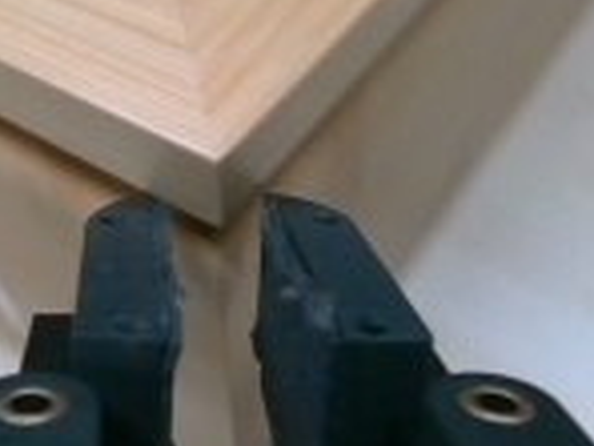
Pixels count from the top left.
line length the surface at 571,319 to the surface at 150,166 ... 0.129 m.
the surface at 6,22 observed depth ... 0.096 m.
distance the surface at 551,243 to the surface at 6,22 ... 0.145 m.
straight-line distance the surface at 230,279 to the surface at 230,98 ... 0.022 m.
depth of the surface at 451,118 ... 0.181 m.
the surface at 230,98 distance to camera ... 0.090 m.
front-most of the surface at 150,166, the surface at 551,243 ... The surface at 150,166.
